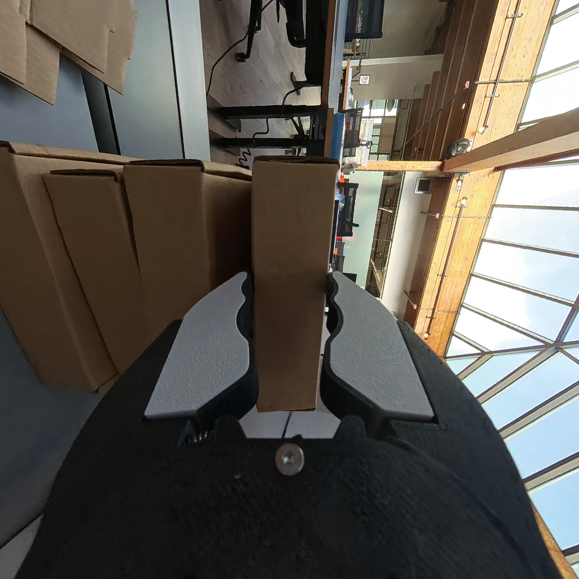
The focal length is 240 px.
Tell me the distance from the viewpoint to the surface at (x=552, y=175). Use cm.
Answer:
458.4 cm
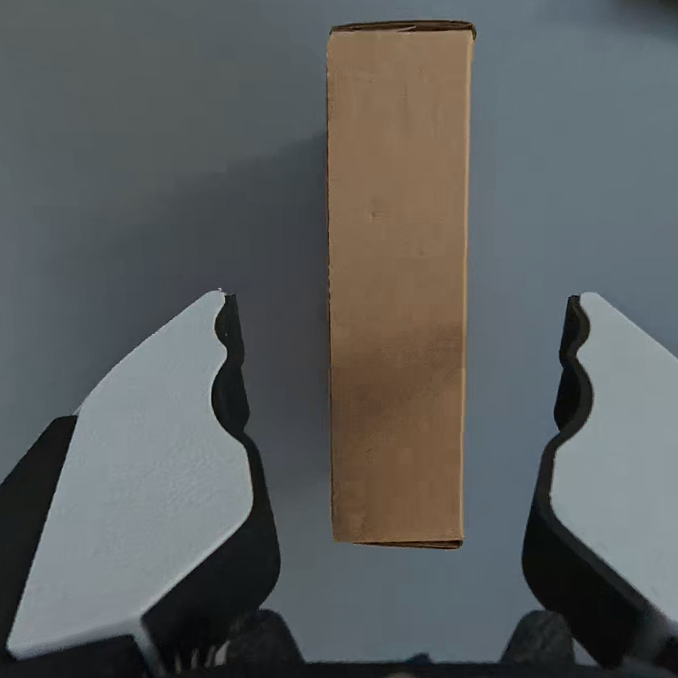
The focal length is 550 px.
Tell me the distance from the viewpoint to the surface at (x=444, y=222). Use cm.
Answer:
15.3 cm
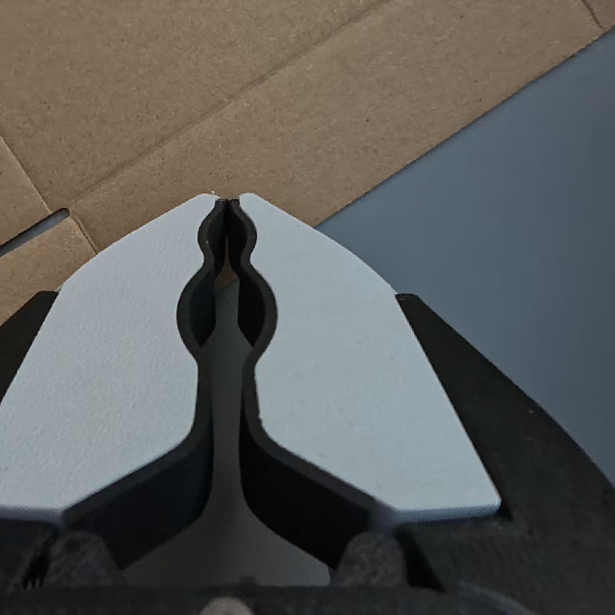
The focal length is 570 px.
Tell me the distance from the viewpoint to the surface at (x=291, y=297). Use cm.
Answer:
9.6 cm
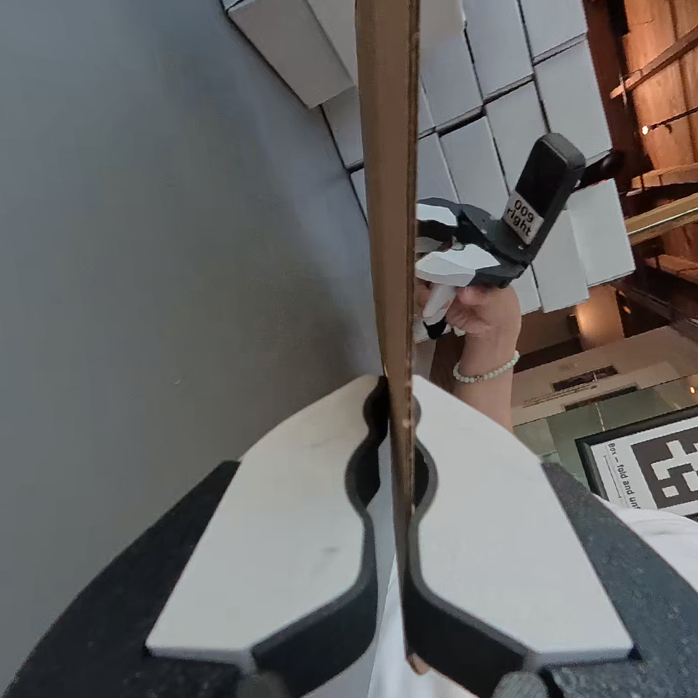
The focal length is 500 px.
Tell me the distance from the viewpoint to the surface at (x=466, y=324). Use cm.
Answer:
48.8 cm
